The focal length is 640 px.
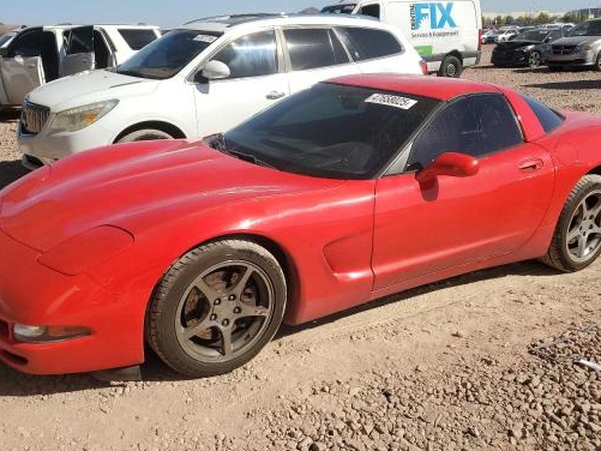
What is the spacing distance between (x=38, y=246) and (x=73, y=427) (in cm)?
79

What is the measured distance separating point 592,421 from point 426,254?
1.17 meters

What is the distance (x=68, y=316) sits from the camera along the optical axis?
8.49 feet

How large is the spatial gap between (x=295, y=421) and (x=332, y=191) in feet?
3.68

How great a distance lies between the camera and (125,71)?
21.5 feet

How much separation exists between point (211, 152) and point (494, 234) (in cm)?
170

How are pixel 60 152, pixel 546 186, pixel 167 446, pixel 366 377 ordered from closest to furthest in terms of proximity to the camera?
pixel 167 446 → pixel 366 377 → pixel 546 186 → pixel 60 152

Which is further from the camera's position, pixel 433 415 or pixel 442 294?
pixel 442 294

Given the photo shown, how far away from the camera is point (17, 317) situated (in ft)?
8.53

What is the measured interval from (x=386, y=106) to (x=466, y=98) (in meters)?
0.48

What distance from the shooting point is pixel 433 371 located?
3.08 m

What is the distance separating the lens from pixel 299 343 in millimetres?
3336

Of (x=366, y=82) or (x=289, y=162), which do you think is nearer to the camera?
(x=289, y=162)

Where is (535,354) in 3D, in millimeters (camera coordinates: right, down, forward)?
(1175, 645, 3225)

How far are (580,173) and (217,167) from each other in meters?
2.28

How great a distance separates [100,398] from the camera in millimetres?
2792

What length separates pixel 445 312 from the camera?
147 inches

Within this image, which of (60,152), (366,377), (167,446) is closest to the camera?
(167,446)

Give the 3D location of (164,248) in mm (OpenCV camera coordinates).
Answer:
(-569, 98, 2697)

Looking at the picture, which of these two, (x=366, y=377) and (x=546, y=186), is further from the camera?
(x=546, y=186)

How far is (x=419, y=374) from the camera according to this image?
9.99ft

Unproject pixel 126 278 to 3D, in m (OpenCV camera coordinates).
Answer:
(-0.72, 0.22, 2.64)

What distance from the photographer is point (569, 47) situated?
19.7 m
